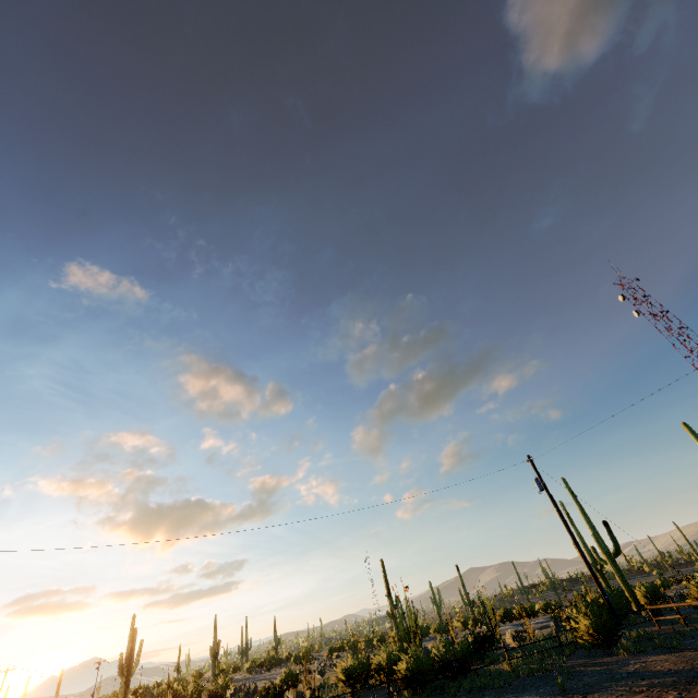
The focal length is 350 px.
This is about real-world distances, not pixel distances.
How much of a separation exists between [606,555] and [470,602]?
44689mm

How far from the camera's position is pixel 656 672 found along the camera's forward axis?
10.1 meters

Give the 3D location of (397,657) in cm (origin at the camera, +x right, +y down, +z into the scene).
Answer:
(263, 1668, 1889)

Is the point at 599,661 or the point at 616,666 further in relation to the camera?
the point at 599,661

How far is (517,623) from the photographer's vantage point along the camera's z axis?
1578 inches

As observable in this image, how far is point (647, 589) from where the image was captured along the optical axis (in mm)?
25172

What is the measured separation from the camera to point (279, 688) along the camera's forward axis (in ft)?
68.7

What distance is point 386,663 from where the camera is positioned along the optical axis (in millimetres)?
18641

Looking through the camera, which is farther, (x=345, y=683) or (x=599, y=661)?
(x=345, y=683)

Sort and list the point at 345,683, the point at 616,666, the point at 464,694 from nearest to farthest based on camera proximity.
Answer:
the point at 616,666, the point at 464,694, the point at 345,683

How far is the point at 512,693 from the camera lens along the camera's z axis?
11.2 meters

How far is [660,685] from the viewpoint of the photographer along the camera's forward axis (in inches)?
346

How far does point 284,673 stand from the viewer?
24.6 meters

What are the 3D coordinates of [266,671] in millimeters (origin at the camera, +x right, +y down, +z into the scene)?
(-13854, 54223, 58719)

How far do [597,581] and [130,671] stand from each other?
44783mm

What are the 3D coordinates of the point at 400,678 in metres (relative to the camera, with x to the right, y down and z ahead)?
(2.05, 13.04, 13.80)

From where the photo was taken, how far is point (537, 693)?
415 inches

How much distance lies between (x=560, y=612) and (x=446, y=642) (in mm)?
16594

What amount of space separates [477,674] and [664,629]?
31.2 feet

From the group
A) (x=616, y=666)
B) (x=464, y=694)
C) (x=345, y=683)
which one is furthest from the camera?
(x=345, y=683)

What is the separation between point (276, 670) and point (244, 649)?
2753cm

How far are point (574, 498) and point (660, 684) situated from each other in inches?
835
